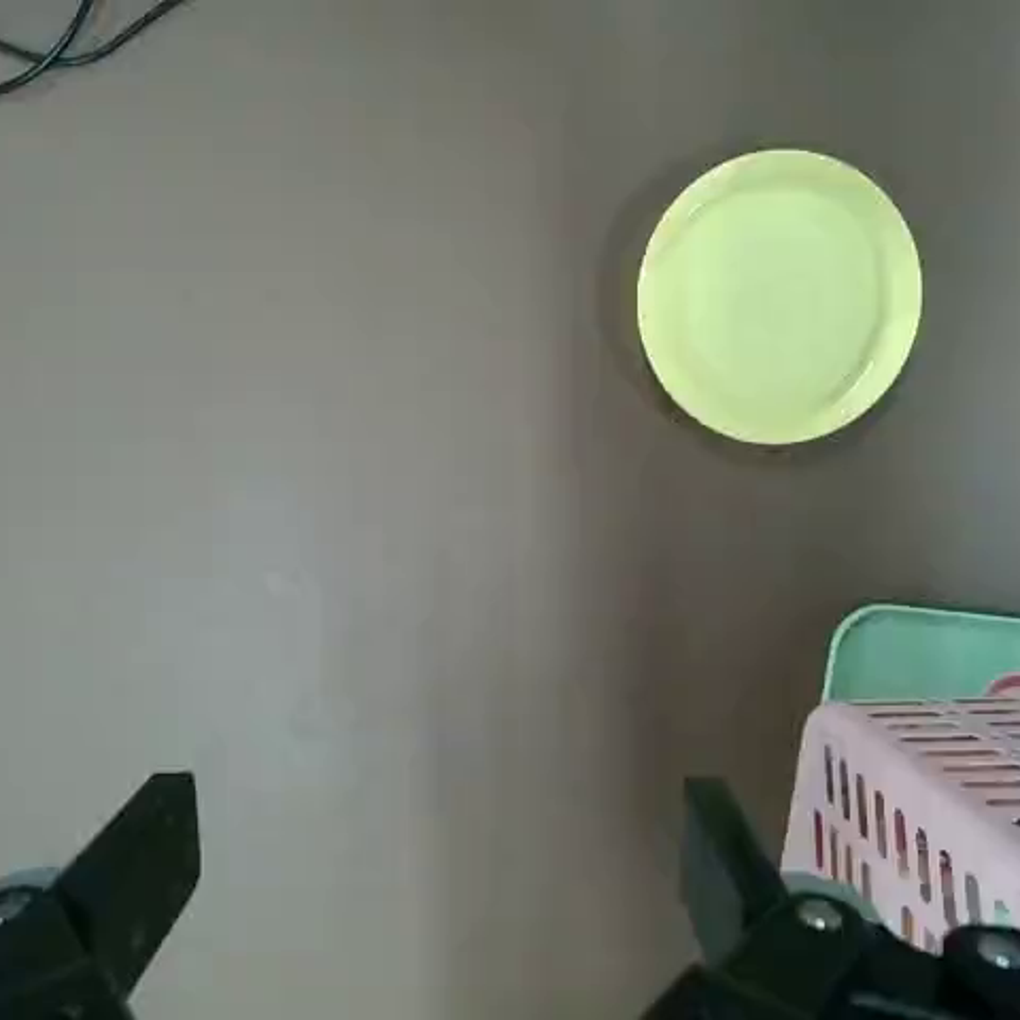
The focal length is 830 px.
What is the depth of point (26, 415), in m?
0.548
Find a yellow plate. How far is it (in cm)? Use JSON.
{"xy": [778, 292], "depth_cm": 54.3}
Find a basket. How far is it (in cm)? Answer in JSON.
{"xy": [1010, 806], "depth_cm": 33.1}
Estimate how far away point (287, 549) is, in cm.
56.2
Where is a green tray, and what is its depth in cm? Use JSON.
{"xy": [897, 653], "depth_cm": 57.4}
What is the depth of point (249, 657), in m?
0.571
